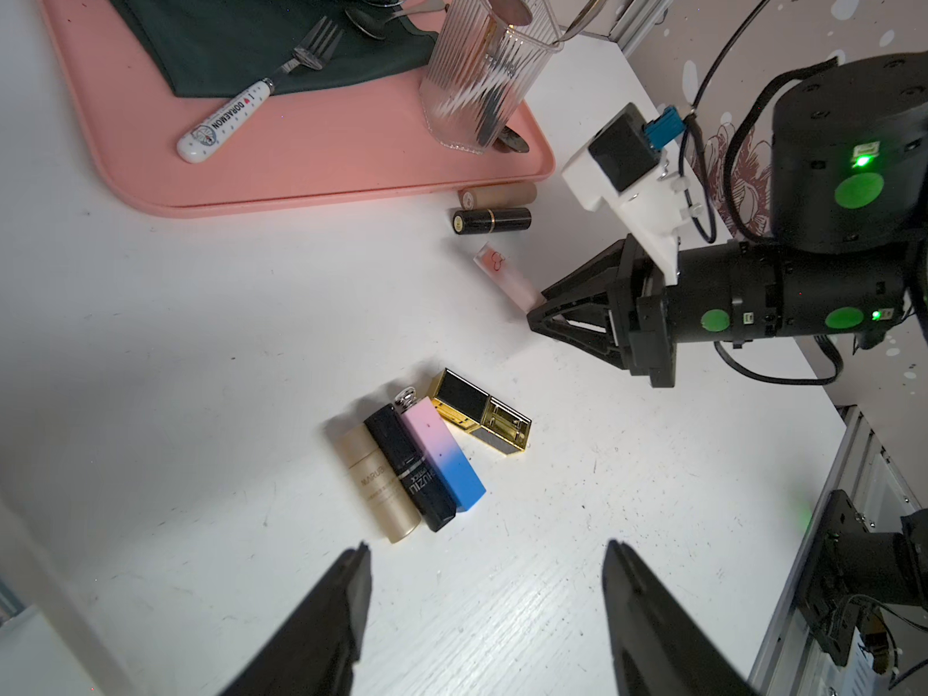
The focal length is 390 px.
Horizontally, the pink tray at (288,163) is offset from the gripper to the left.
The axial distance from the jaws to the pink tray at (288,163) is 24 centimeters.
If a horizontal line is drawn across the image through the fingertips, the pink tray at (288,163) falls above it.
